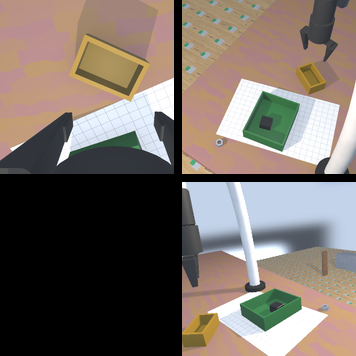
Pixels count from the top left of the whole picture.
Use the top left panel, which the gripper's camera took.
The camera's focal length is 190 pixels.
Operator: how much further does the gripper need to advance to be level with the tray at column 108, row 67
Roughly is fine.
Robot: Around 6 in to go.
